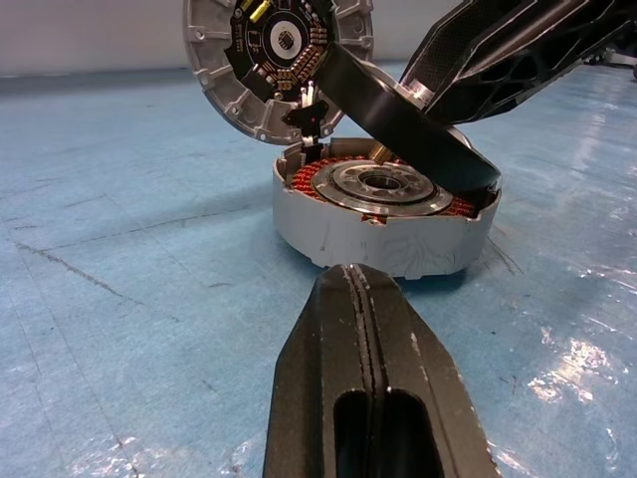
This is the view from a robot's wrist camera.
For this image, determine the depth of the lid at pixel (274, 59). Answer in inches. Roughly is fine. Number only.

7

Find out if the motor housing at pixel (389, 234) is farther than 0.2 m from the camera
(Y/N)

N

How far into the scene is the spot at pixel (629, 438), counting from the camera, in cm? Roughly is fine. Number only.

11

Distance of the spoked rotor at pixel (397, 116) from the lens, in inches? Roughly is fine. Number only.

5

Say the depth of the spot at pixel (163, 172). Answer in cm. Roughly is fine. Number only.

24

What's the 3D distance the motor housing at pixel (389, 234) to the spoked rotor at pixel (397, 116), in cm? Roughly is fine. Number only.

4

